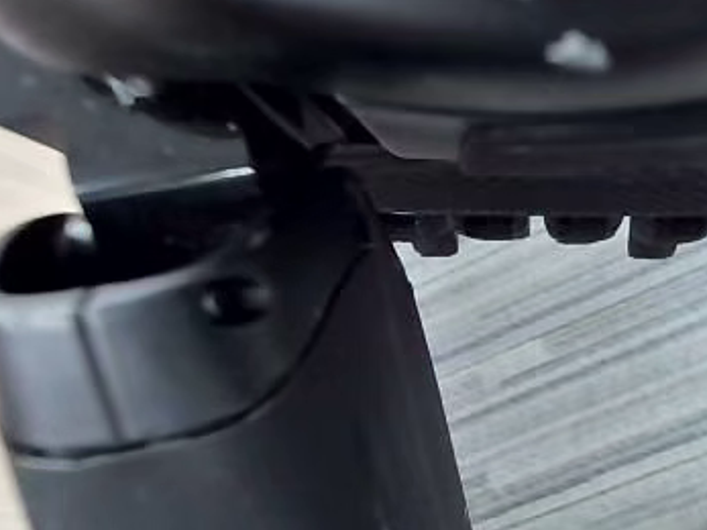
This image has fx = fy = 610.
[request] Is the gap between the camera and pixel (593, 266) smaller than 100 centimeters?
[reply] Yes
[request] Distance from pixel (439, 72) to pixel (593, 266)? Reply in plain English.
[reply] The estimated distance from pixel (439, 72) to pixel (593, 266) is 65.0 centimeters.
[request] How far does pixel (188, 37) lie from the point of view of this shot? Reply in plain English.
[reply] The photo places pixel (188, 37) at a depth of 5.3 centimeters.
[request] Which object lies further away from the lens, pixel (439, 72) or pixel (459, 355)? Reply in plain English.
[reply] As for pixel (439, 72) and pixel (459, 355), the farther away is pixel (459, 355).
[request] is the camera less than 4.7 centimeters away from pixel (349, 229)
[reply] No
